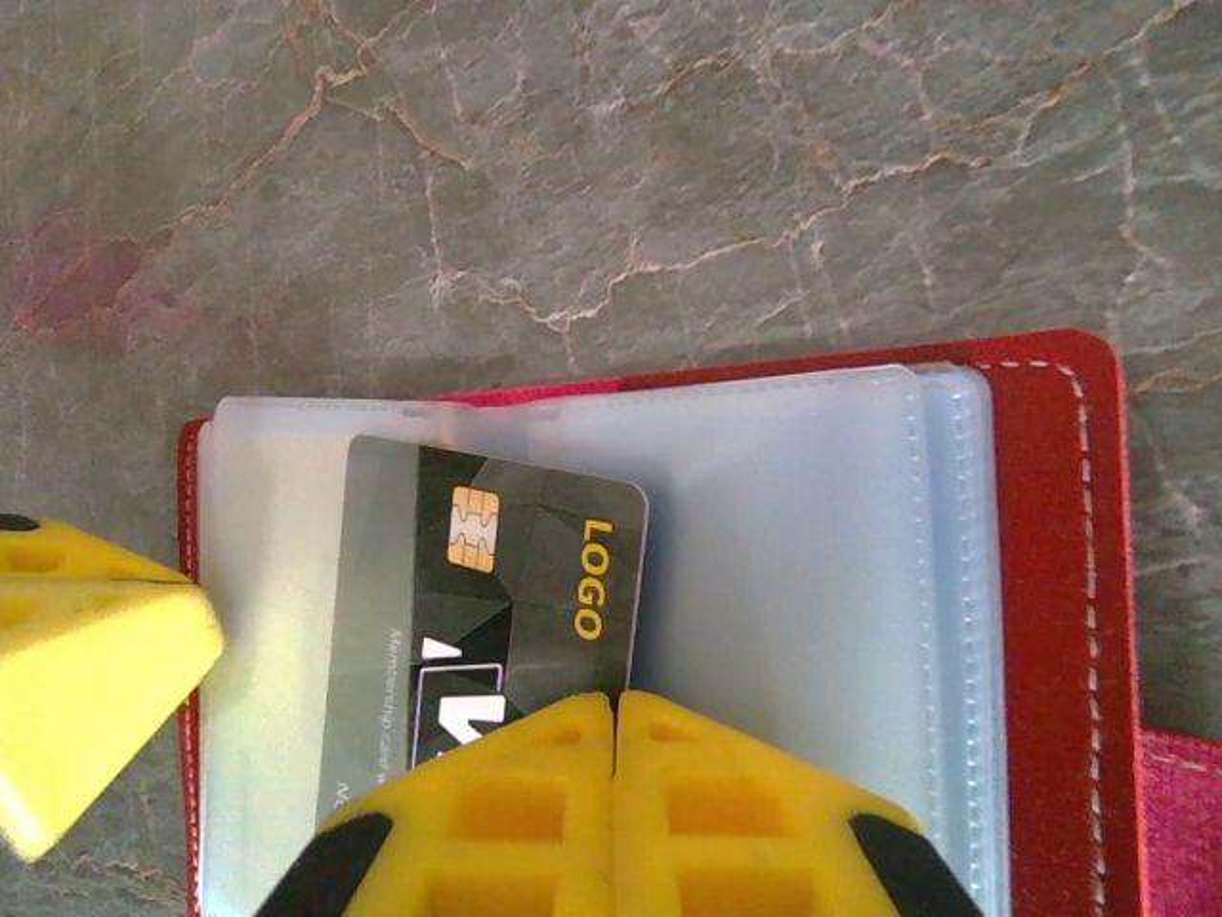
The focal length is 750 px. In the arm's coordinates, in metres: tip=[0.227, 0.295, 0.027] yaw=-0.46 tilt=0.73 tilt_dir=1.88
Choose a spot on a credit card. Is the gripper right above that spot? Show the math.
Credit card: at (489, 581)
Spot straight below the gripper: (666, 709)
Offset right in the image ≈ -0.019 m
Offset up in the image ≈ 0.018 m
Image right, in the arm's axes = (cos(yaw), sin(yaw)) = (cos(-0.46), sin(-0.46)) = (0.896, -0.444)
Image up, in the arm's axes = (-sin(yaw), cos(yaw)) = (0.444, 0.896)
Move = offset right * image right + offset up * image up = -0.019 * (0.896, -0.444) + 0.018 * (0.444, 0.896) = (-0.009, 0.025) m
Target = tip + move = (0.227, 0.295) + (-0.009, 0.025) = (0.218, 0.320) m
Length of the move = sqrt((-0.009)^2 + 0.025^2) = 0.027 m
Lined up (within 0.02 m)? 0.027 >= 0.02, so no
